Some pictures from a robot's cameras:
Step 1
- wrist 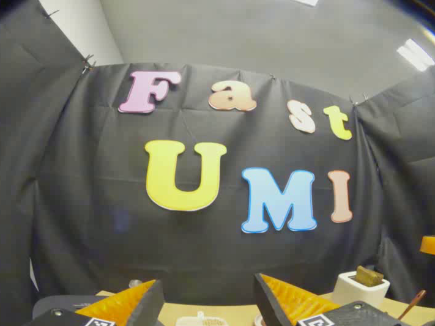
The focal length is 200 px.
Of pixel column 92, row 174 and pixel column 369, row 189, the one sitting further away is pixel column 369, row 189.
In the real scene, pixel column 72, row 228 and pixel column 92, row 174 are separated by 29.3 centimeters, point to point.
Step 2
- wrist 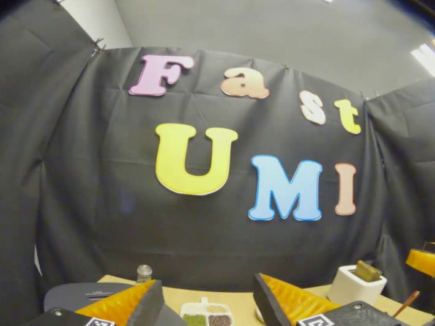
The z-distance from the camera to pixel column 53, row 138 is 70.0 centimeters.
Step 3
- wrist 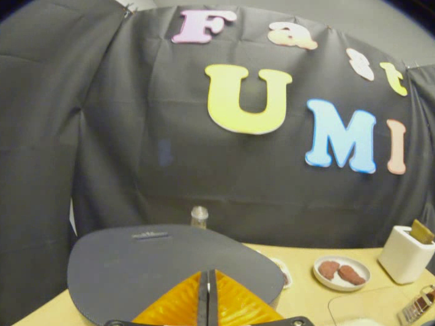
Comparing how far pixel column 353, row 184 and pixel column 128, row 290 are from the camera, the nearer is pixel column 128, row 290.
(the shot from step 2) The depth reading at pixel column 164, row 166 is 81.0 centimeters.
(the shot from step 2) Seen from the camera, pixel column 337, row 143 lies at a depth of 97.1 centimeters.
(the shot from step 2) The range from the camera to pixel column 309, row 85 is 106.5 centimeters.
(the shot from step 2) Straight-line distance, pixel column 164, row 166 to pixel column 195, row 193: 18.9 centimeters.
